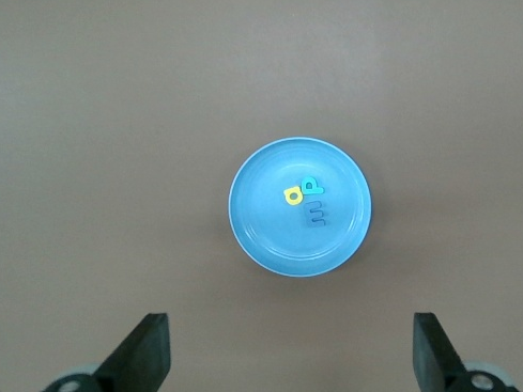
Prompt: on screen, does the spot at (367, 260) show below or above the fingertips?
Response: above

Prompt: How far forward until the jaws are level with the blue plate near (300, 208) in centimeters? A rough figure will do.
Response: 42 centimeters

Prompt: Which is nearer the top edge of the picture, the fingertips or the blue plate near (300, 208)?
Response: the blue plate near (300, 208)

